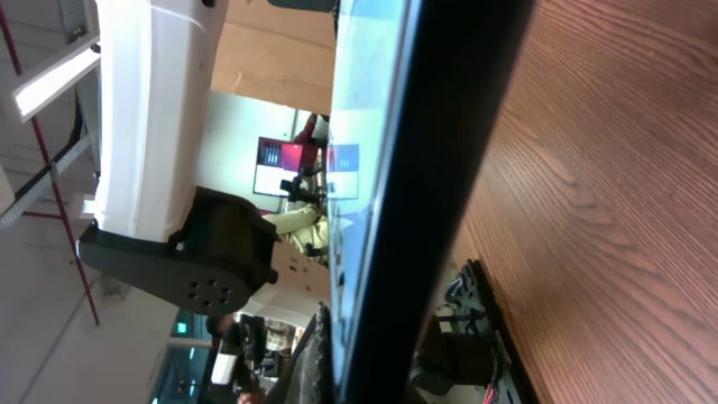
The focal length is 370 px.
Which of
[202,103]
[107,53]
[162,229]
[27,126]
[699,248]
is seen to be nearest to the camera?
[107,53]

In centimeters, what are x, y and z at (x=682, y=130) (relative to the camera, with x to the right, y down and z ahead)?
(28.2, -6.0, 31.2)

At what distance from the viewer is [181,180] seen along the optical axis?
252 mm

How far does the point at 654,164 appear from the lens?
13.01 inches

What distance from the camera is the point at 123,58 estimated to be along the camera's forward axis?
198 millimetres

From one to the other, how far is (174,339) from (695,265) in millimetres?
5398

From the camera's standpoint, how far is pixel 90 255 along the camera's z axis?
25.8 cm

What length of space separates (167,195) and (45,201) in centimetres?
485.2

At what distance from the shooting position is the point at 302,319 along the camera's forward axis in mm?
353

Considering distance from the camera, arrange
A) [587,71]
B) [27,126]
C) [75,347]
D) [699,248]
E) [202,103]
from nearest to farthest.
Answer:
1. [202,103]
2. [699,248]
3. [587,71]
4. [27,126]
5. [75,347]

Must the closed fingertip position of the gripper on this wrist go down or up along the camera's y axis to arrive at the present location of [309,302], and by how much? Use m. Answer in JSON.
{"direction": "down", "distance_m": 0.061}

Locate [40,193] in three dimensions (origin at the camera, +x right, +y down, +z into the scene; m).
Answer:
(-3.038, -0.066, 3.478)

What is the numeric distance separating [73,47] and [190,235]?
4053 mm

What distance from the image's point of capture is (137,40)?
19.3 cm

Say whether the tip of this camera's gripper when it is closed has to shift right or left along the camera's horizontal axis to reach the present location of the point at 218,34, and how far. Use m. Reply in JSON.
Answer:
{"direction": "left", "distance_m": 0.085}

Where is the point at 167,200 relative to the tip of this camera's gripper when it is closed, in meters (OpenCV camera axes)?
(-0.131, -0.035, 0.158)

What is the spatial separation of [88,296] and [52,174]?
1745mm

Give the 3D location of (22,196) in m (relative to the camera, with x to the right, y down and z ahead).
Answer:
(-3.021, -0.032, 3.274)

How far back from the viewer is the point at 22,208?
10.720 feet

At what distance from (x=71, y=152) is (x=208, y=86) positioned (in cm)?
457.9

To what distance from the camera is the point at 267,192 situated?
3.595 metres

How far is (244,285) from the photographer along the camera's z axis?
29.5 centimetres

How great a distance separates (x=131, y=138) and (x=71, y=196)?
16.072 ft

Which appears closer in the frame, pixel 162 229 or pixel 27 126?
pixel 162 229

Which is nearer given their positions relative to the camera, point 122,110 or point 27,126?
point 122,110

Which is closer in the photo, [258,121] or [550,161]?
[550,161]

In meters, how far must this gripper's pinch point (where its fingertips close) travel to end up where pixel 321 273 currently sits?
0.277
